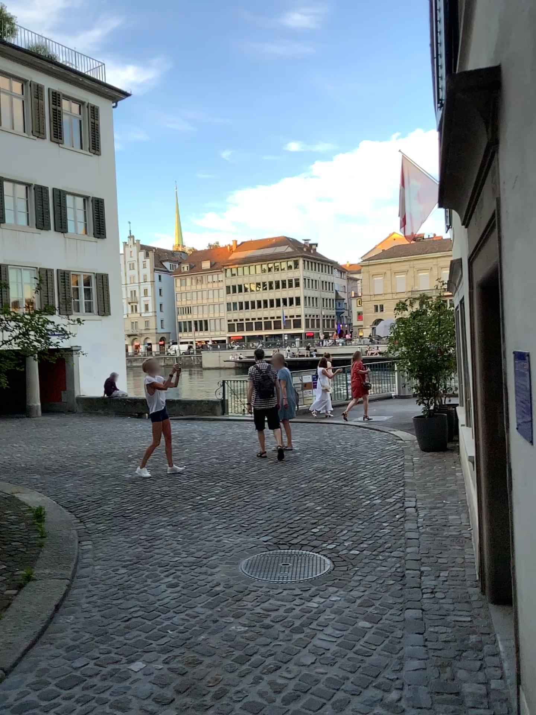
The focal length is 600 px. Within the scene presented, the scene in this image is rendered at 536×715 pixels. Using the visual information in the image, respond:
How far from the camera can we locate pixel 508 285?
2072mm

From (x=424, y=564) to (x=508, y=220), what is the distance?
3.12 m

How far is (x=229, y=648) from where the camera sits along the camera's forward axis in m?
3.23

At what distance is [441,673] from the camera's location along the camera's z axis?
2957mm

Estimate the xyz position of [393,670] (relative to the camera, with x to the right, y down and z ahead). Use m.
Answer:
(0.64, 1.61, 3.00)

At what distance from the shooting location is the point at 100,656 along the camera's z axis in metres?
3.15

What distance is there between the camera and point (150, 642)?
10.8ft

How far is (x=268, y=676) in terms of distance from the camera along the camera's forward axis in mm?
2965

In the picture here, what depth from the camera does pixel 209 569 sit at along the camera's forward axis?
14.4ft

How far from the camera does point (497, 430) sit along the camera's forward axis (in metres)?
3.55

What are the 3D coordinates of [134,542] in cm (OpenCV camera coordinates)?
(-111, 160, 498)

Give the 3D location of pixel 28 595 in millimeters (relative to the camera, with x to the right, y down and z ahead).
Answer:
(-1526, 1566, 3811)

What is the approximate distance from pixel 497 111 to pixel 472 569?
331 centimetres

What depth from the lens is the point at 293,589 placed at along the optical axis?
13.1 ft
